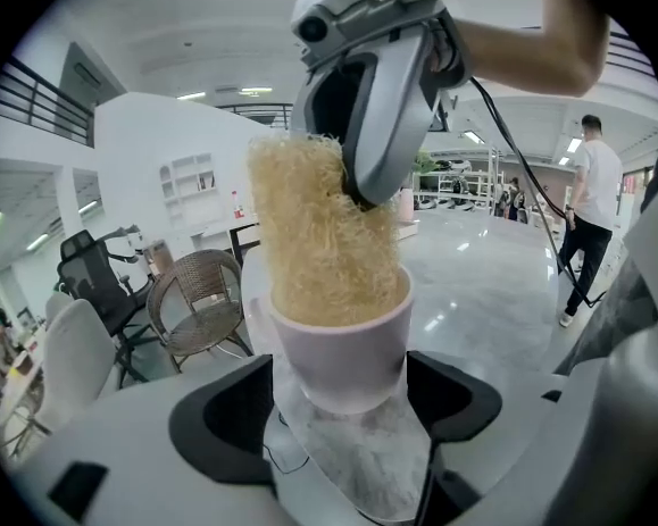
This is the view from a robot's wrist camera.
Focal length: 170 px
Report the depth value at point column 186, row 324. Use inches. Answer: Seen from the camera, point column 186, row 324 lies at a depth of 28.5 in.
how far away is point column 366, row 417 from the camera in this shot
Use inches. Answer: The range from the camera to point column 366, row 417 is 3.7 in.
is point column 352, row 340 closer than 4 in to the camera
Yes or no? Answer: Yes
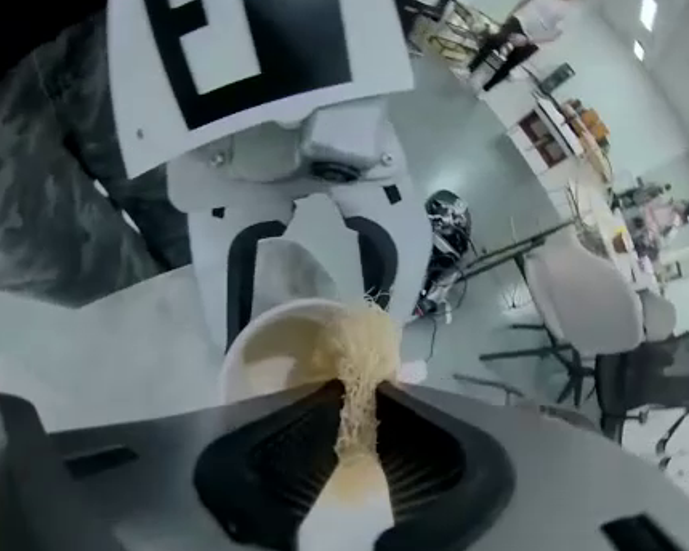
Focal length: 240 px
Report the depth value at point column 470, row 265. Use inches. Answer: Seen from the camera, point column 470, row 265 lies at a depth of 38.6 in.
how far away is point column 260, row 53 from the camera in this shot
Use inches. Answer: The range from the camera to point column 260, row 53 is 2.1 in.
is point column 463, row 45 closer than 200 in to the camera
Yes or no? Answer: Yes
